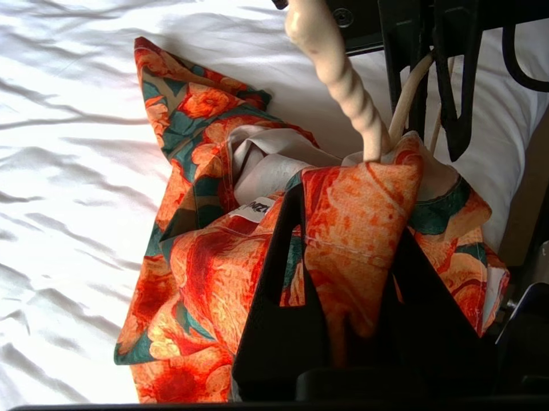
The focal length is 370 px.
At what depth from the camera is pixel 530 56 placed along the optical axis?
45.3 cm

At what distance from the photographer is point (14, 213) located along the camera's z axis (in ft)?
1.371

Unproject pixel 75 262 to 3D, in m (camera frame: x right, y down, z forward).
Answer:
(-0.200, 0.058, 0.389)

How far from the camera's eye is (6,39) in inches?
19.27

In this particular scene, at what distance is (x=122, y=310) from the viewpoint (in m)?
0.370

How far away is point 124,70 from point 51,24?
0.122m

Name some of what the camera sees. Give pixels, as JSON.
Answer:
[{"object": "shirt", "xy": [354, 223]}]

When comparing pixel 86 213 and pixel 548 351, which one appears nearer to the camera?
pixel 548 351

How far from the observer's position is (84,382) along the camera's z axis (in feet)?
1.154

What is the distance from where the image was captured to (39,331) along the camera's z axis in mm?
372

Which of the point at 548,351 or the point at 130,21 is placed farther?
the point at 130,21

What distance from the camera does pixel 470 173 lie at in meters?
0.398

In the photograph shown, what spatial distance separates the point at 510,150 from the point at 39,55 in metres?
0.580

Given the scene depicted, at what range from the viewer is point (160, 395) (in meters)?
0.334

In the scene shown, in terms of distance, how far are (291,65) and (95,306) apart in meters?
0.345

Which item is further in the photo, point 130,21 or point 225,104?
point 130,21

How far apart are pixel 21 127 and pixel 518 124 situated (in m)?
0.588

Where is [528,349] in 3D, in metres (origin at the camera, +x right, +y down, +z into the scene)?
(0.221, 0.126, 0.305)
